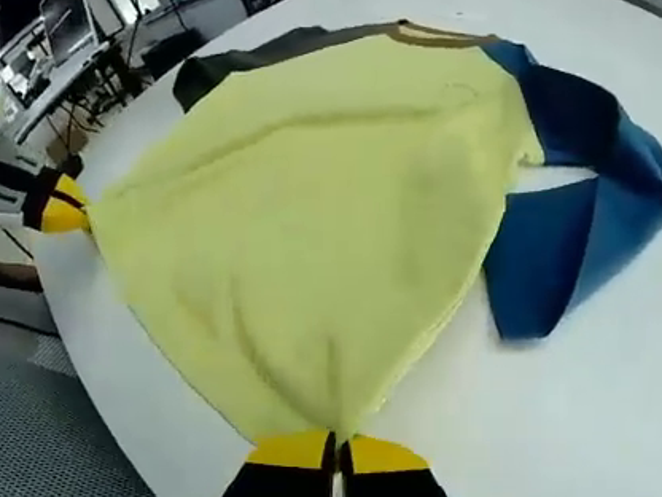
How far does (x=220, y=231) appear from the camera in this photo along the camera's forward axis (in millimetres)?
215

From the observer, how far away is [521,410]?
0.115m

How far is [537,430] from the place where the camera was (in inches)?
4.23

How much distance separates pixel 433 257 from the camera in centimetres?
16.1

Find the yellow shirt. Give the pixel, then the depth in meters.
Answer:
(312, 199), 0.209 meters

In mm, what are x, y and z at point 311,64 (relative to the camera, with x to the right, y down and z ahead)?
(-22, -211, 342)

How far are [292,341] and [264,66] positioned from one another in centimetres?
35.9

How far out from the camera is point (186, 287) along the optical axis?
0.645 ft

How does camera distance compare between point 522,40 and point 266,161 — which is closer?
point 266,161

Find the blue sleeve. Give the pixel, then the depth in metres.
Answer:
(583, 215), 0.154 metres

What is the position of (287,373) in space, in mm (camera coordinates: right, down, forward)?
(-20, 56, 144)

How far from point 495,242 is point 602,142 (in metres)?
0.114

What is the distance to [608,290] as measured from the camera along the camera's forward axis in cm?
13.0

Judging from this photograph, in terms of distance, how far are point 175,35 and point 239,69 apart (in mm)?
2353

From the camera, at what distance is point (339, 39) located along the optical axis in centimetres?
37.4

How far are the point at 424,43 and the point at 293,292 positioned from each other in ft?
1.029

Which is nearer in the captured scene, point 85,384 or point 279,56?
point 85,384

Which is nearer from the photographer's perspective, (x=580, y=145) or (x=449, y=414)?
(x=449, y=414)

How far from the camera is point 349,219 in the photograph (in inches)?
7.58
